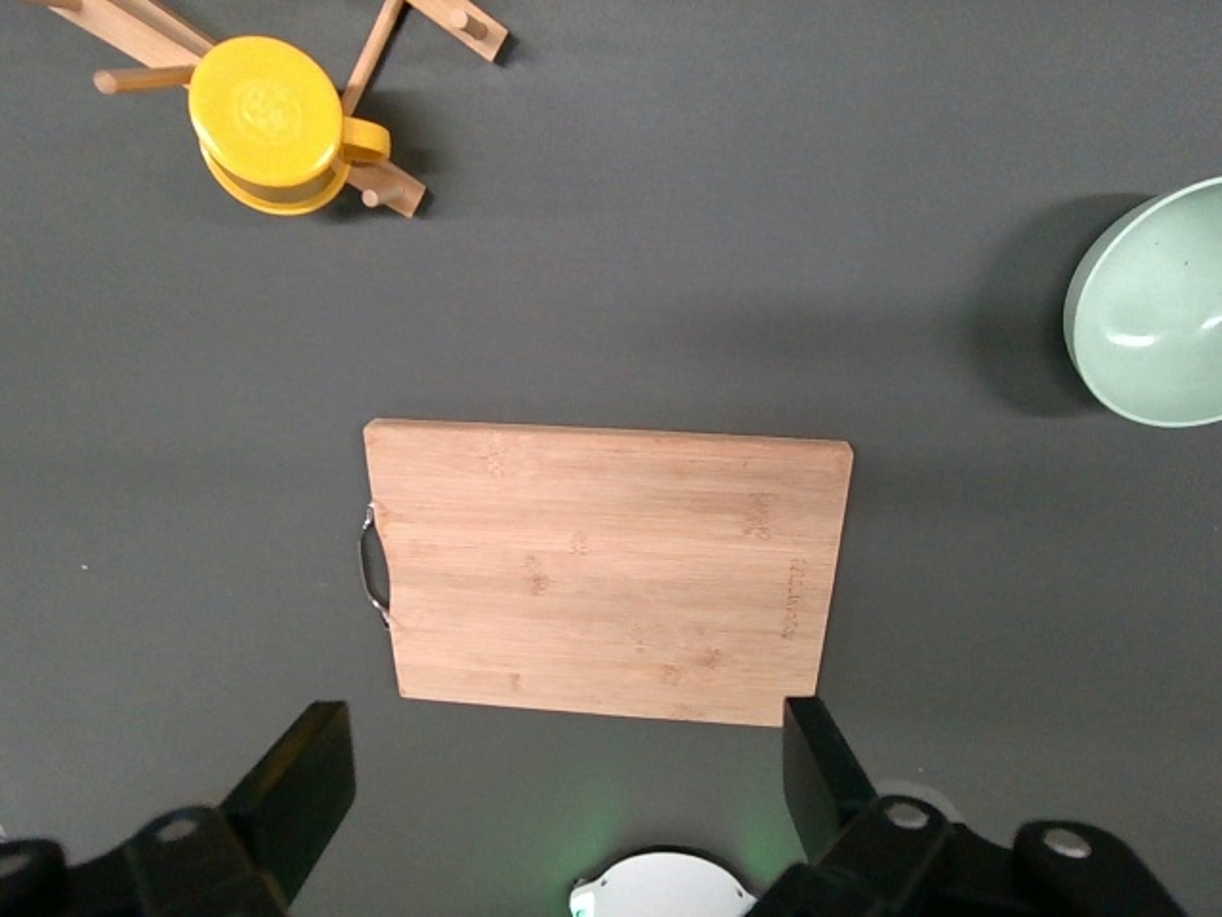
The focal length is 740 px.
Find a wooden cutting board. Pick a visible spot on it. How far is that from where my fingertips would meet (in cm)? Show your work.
Where the fingertips would meet: at (570, 746), depth: about 16.4 cm
Wooden cutting board: at (587, 572), depth: about 53.5 cm
Ahead = object depth - fingertip depth = 53.5 - 16.4 = 37.1 cm
Right of the fingertips: about -1.1 cm
Down from the fingertips: about 1.4 cm
Total distance = sqrt(ahead^2 + right^2 + down^2) = sqrt(37.1^2 + (-1.1)^2 + 1.4^2) = 37.1 cm
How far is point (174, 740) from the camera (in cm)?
65.9
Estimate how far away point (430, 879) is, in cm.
70.4
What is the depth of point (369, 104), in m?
0.434
